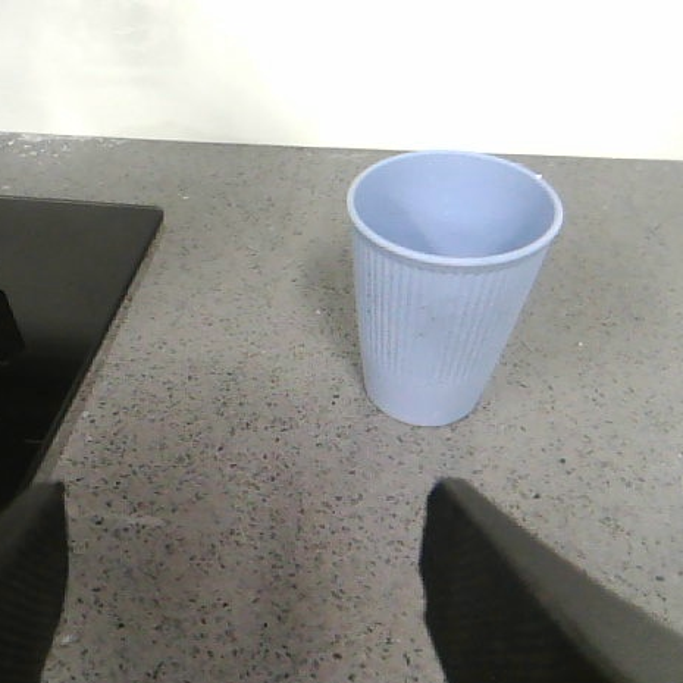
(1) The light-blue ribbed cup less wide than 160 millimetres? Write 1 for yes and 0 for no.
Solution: 1
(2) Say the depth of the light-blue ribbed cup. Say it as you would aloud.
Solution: three hundred six millimetres
